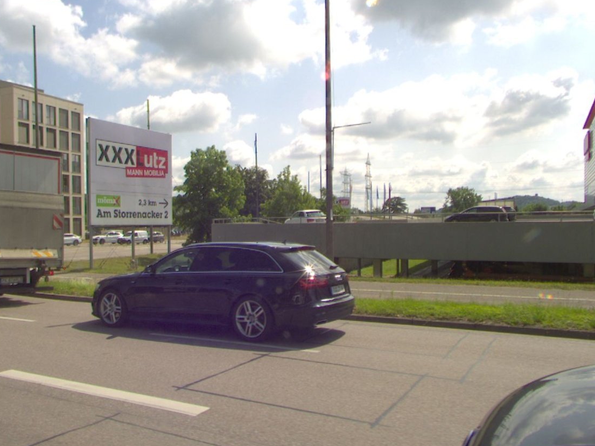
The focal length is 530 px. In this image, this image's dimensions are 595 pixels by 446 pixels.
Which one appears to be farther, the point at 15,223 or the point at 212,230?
the point at 212,230

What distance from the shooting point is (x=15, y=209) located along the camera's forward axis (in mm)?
12091

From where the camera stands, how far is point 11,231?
39.4ft

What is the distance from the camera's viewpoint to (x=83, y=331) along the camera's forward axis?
28.2 feet

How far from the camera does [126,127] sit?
2255 cm

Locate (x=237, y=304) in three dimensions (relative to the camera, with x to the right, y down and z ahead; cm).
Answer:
(-90, 117, 780)

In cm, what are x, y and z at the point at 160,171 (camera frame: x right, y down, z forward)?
(-645, -236, 2447)

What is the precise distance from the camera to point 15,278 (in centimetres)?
1242

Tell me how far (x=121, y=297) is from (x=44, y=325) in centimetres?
156

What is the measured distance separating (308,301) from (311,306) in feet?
0.56

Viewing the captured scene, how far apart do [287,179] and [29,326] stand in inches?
1631

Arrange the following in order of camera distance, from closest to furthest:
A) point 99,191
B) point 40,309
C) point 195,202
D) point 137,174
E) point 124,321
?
point 124,321, point 40,309, point 99,191, point 137,174, point 195,202

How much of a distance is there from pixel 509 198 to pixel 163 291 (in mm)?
62814

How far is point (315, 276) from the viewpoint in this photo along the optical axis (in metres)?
7.65

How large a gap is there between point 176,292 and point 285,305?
1953 mm

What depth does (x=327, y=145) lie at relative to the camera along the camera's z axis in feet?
51.2

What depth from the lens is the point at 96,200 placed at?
68.9 feet

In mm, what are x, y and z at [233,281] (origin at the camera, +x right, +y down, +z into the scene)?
(-956, 843, 7866)

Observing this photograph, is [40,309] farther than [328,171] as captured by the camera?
No

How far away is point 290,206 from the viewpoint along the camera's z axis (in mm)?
48844

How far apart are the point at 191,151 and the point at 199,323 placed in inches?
1244

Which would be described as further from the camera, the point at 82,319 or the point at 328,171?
the point at 328,171

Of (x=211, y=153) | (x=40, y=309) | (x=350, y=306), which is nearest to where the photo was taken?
(x=350, y=306)
